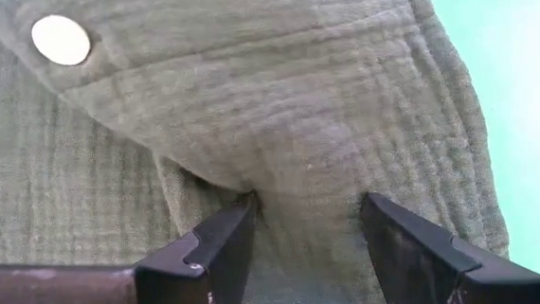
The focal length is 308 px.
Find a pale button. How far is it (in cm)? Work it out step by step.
Pixel: (60, 39)
Endpoints: (33, 26), (88, 53)
Apparent size = √((88 - 33)² + (53 - 26)²) = 61 px
Real size ≈ 2.0 cm
Depth = focal length × real size / apparent size = 308 × 2.0 / 61 = 10.1 cm
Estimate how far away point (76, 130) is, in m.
0.113
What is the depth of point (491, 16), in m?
0.114
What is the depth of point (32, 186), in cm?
11.0
